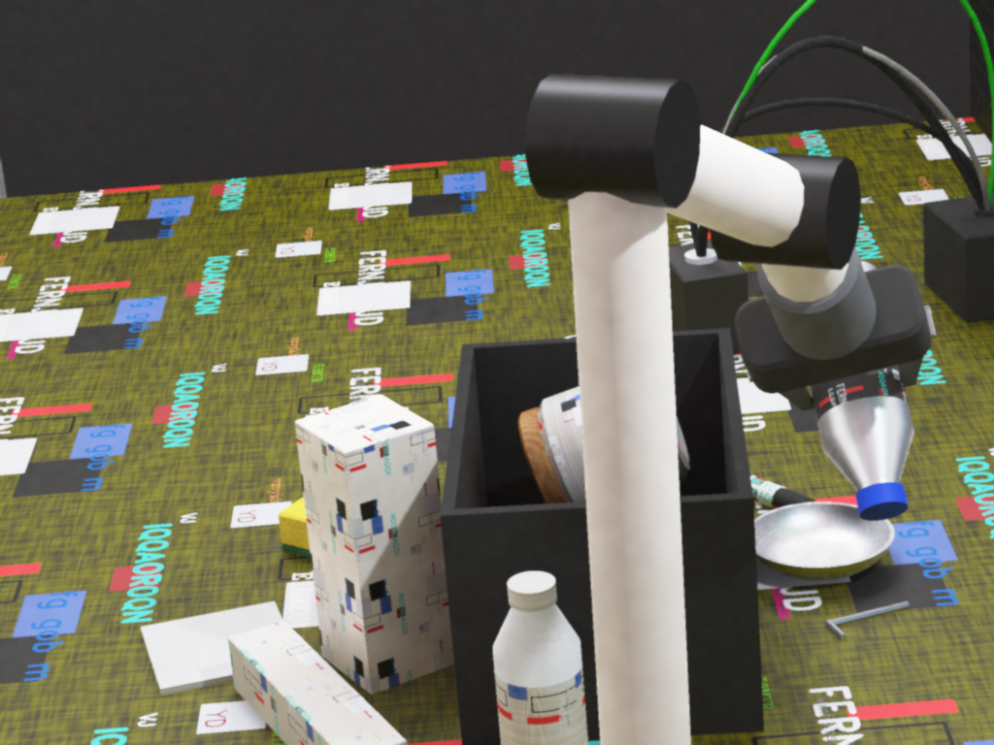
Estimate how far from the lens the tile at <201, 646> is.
184 cm
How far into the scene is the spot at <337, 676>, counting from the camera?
171 cm
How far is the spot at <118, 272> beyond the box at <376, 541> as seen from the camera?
91 cm
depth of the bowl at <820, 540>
193 cm
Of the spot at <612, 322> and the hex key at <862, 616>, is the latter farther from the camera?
yes
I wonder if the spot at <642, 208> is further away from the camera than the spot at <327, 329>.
no
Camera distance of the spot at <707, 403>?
191 cm
